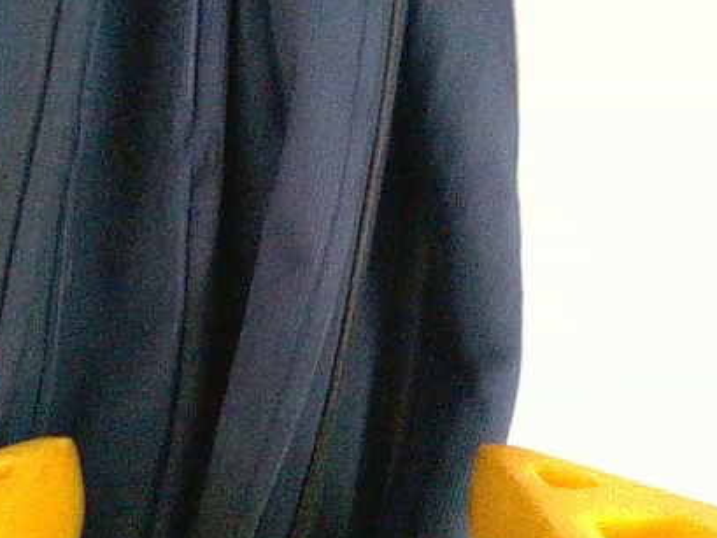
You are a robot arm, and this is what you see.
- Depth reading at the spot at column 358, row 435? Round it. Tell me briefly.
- 4 inches, roughly.
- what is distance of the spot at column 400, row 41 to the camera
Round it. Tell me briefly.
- Roughly 4 inches from the viewpoint.
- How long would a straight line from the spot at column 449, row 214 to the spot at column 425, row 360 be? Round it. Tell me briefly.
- The distance is about 1 inch.
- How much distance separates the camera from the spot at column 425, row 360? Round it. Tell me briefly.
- The depth is 5 inches.
